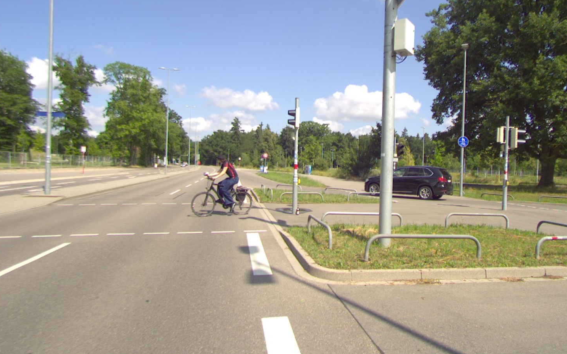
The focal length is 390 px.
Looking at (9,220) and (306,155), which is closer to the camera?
(9,220)

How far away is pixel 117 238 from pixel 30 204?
8145 millimetres

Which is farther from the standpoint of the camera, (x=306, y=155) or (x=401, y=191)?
(x=306, y=155)

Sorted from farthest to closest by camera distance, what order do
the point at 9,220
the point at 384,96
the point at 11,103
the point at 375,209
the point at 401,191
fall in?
the point at 11,103 > the point at 401,191 > the point at 375,209 > the point at 9,220 > the point at 384,96

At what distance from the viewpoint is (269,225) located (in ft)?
31.2

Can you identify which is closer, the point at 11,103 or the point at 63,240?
the point at 63,240

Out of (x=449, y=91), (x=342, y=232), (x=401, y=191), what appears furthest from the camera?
(x=449, y=91)

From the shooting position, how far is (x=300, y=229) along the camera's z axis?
807cm

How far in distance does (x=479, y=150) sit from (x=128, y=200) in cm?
3642

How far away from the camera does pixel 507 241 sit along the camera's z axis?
7229 mm

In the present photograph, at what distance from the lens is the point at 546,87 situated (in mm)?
22366

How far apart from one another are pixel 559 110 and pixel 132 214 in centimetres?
2977

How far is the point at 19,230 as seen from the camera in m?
8.84

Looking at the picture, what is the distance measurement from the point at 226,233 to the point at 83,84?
81.0 meters

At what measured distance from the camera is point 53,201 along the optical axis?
48.9 feet

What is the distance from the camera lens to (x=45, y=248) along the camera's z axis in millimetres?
6864

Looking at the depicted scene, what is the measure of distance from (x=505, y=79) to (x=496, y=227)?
64.1ft

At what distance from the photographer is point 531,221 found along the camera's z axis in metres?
10.5

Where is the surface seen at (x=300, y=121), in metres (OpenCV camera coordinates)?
(0.52, -1.61, 11.58)

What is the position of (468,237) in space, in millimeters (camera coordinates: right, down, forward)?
(3692, 1157, 7484)

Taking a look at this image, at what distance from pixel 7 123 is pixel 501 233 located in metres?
80.4

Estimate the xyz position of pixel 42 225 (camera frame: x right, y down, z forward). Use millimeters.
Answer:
(-5527, 1081, 9319)

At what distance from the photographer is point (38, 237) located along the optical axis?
7.91 meters
